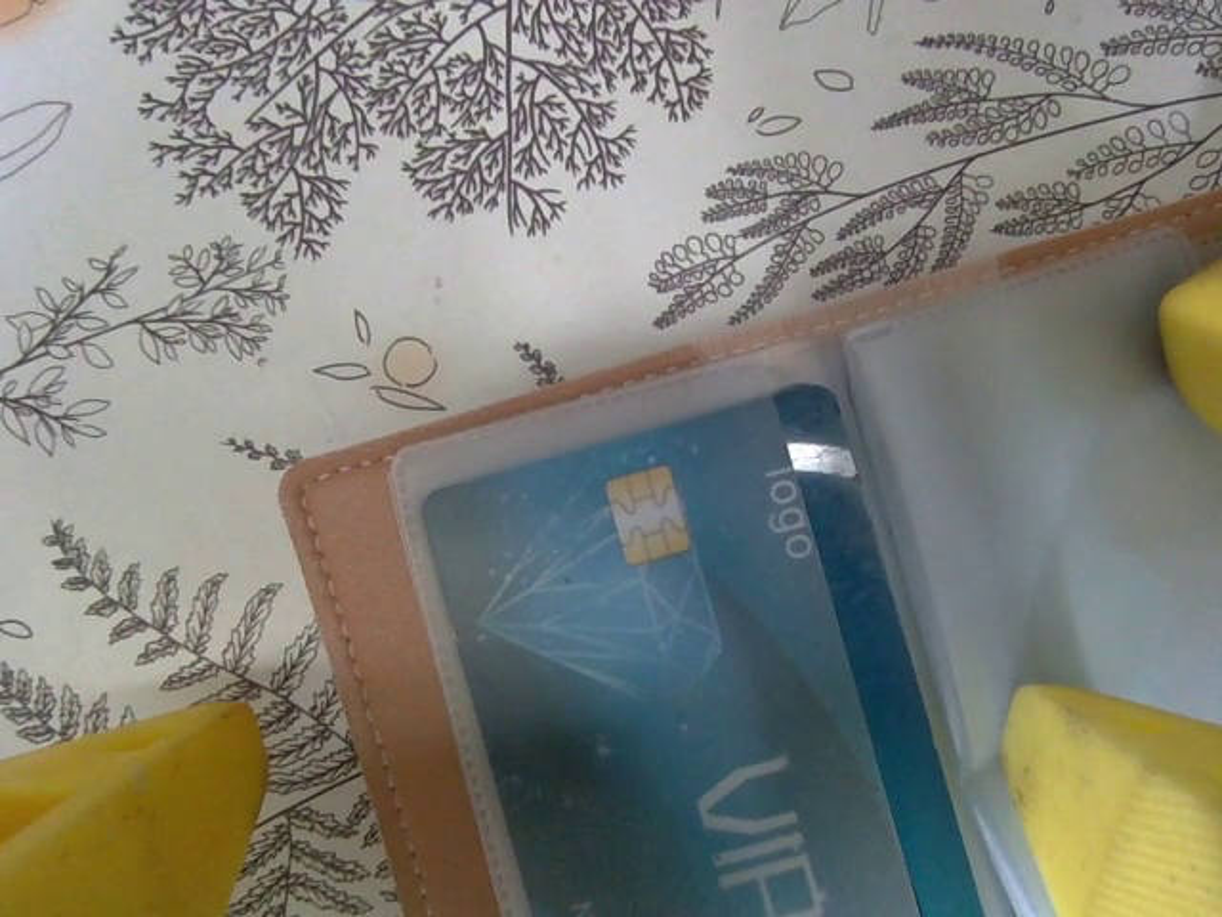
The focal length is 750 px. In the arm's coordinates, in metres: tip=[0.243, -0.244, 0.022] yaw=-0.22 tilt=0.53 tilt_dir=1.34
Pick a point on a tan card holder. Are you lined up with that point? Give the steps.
Tan card holder: pixel (346, 633)
Where the gripper would land: (631, 732)
Error right in the picture ≈ -0.039 m
Error up in the picture ≈ 0.012 m
Picture right, in the arm's axes = (cos(yaw), sin(yaw)) = (cos(-0.22), sin(-0.22)) = (0.976, -0.218)
Picture up, in the arm's axes = (-sin(yaw), cos(yaw)) = (0.218, 0.976)
Move = error right × picture right + error up × picture up = -0.039 × (0.976, -0.218) + 0.012 × (0.218, 0.976) = (-0.035, 0.020) m
New position = tip + move = (0.243, -0.244) + (-0.035, 0.020) = (0.208, -0.224) m
Length of the move = √((-0.035)² + 0.020²) = 0.040 m
Lined up (within 0.02 m)? 0.040 ≥ 0.02, so no
